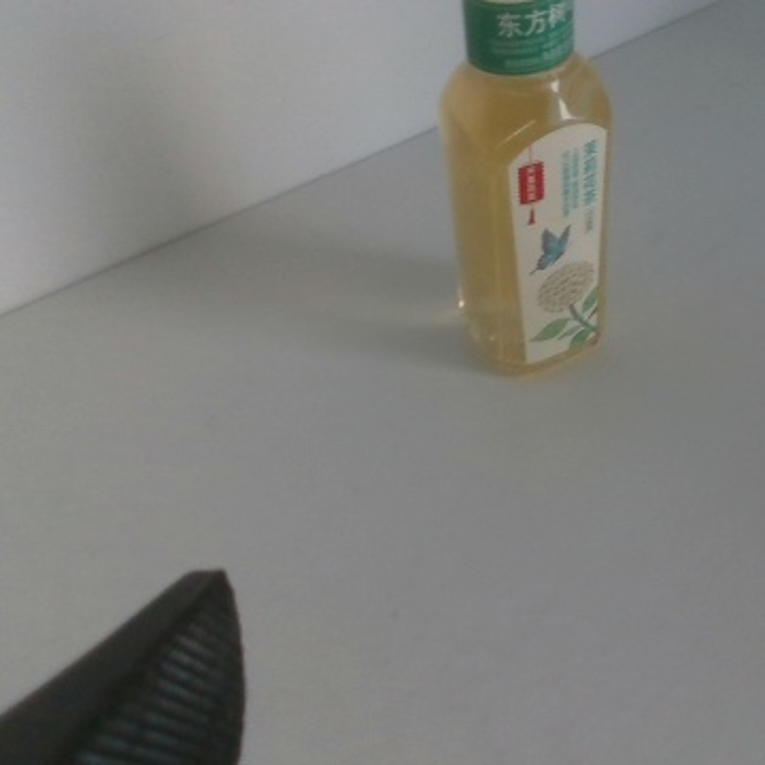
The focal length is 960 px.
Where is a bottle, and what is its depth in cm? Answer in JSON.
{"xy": [525, 117], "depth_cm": 35.4}
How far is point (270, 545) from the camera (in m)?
0.398
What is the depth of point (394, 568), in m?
0.387
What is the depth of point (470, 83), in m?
0.356
